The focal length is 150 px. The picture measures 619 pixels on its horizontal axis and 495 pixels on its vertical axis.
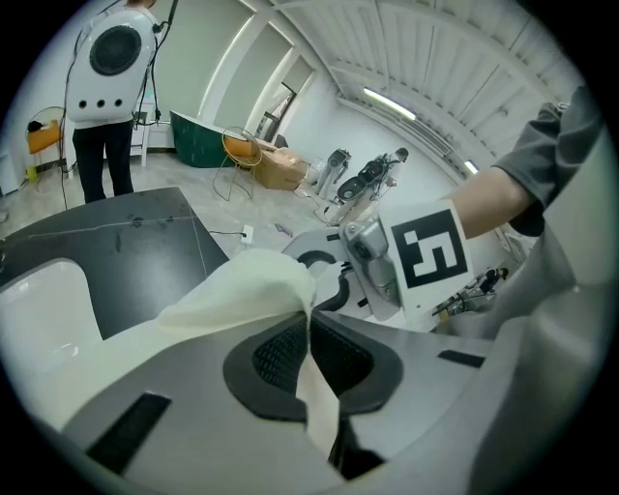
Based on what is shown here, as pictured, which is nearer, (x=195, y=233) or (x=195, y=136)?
(x=195, y=233)

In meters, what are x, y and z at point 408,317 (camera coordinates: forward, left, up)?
(0.096, -0.083, -0.062)

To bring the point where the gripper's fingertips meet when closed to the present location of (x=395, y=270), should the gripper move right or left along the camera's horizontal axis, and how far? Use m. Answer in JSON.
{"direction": "right", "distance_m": 0.064}

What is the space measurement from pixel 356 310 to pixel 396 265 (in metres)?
0.065

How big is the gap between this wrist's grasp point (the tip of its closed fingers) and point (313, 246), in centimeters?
6.0

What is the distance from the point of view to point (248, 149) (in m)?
1.536

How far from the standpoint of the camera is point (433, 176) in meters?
2.739

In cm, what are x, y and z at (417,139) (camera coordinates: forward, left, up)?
(254.5, -264.7, 244.2)

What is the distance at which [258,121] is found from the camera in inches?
92.32

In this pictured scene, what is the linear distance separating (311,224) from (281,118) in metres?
2.866

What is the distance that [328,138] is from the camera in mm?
3792

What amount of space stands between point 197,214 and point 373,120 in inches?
178.47

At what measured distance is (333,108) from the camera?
10.945 feet

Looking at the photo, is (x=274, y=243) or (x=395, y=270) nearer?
(x=395, y=270)

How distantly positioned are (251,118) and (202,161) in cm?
149.3

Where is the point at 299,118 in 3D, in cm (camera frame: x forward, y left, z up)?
(294.0, 17.5, 302.9)

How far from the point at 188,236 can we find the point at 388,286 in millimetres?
264

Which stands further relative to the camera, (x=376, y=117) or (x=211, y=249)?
(x=376, y=117)

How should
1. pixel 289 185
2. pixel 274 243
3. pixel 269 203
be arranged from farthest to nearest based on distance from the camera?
pixel 289 185 → pixel 269 203 → pixel 274 243

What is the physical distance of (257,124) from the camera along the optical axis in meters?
2.383

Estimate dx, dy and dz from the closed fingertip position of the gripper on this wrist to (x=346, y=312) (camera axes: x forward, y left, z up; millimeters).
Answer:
(28, -33, -20)

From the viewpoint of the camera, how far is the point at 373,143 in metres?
3.228

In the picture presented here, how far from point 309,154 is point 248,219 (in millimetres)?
3780

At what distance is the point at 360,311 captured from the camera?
0.444ft

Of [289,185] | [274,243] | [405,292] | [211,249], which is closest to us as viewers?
[405,292]

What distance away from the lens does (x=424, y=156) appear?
8.901 ft
